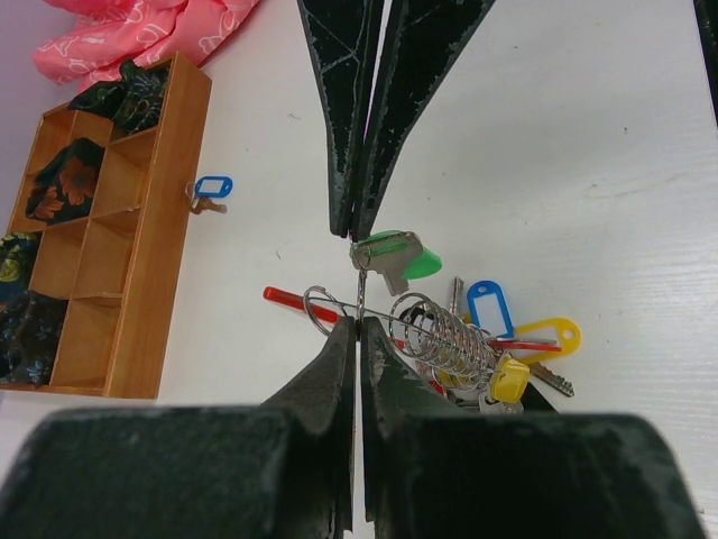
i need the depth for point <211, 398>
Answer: Around 36.2 centimetres.
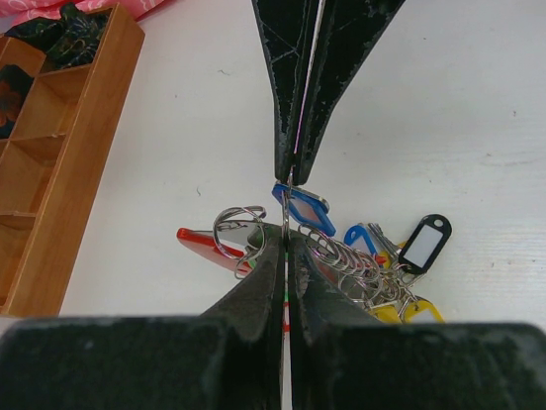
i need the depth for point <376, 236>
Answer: Around 27.4 centimetres.
